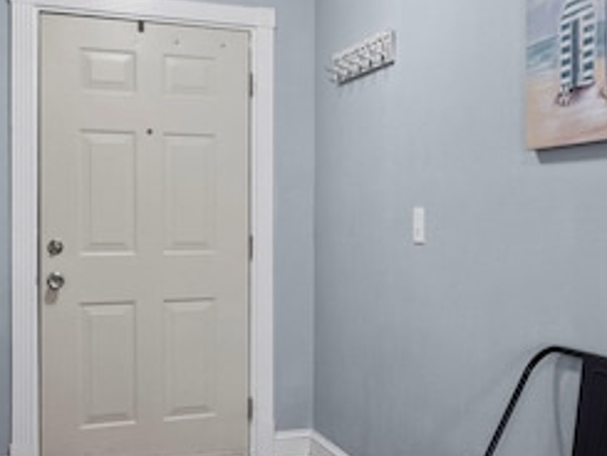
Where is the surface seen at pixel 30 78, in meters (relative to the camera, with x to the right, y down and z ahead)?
(-1.13, -0.63, 3.76)

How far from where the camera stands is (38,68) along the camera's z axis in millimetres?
3774

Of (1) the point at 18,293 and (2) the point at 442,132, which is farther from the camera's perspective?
(1) the point at 18,293

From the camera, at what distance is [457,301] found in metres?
2.71

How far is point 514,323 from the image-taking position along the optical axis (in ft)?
7.82

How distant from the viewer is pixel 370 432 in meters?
3.40

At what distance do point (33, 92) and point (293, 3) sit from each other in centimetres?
125

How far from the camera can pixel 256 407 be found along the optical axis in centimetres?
406

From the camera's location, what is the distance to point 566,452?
2.16 meters

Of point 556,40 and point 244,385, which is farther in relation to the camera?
point 244,385

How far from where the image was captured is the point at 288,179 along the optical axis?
411cm

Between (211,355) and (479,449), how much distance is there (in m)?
1.75

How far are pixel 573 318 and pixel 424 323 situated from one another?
87 cm

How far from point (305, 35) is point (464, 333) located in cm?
199

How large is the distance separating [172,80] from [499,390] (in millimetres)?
2191

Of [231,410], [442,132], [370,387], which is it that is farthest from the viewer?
[231,410]

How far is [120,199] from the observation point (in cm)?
388

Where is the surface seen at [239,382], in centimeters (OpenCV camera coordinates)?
(-29, 73, 406)

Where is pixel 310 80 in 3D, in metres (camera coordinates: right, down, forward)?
(0.05, -0.71, 4.13)

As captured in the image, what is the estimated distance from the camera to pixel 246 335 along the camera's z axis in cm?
406

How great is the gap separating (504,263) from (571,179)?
1.31 feet

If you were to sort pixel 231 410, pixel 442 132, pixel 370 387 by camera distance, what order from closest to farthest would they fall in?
pixel 442 132
pixel 370 387
pixel 231 410

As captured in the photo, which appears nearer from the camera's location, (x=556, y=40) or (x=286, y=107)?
(x=556, y=40)
